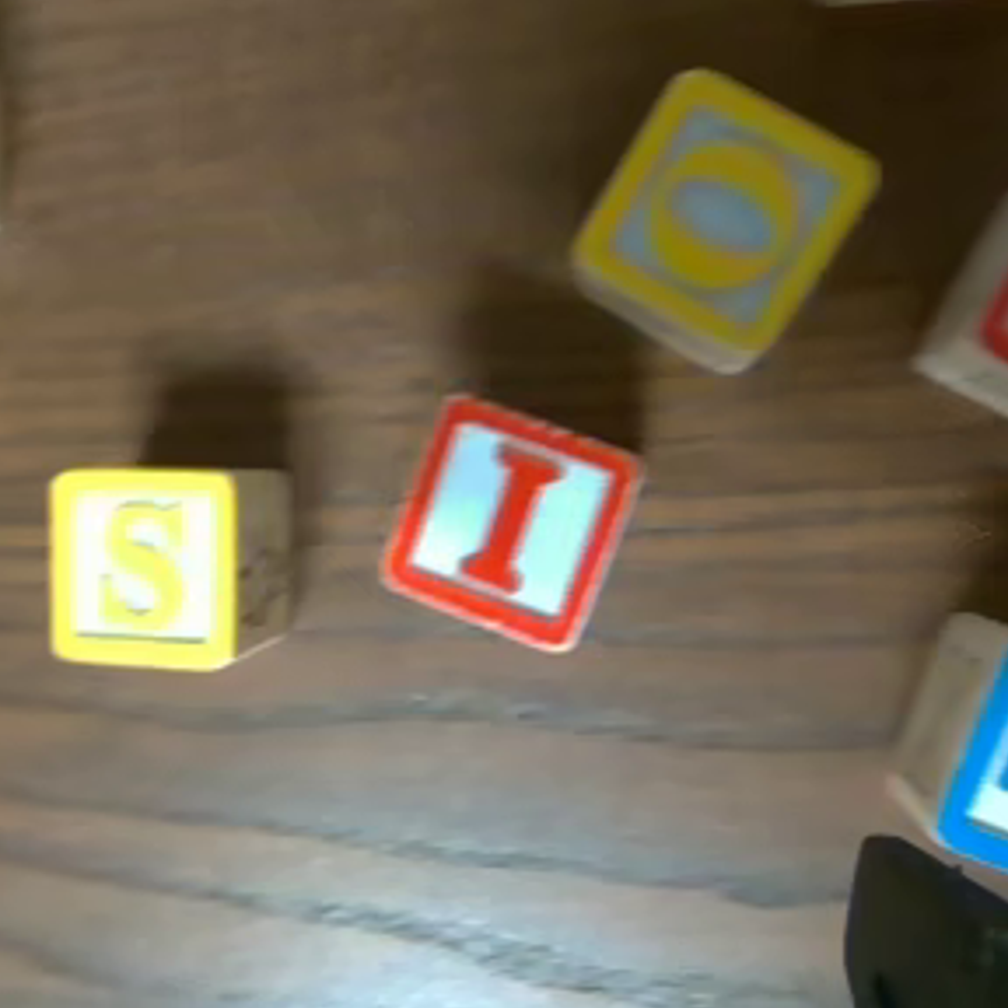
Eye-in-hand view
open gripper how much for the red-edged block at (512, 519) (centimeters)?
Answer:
3.0 centimetres
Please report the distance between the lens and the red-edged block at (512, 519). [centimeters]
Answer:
16.2 centimetres
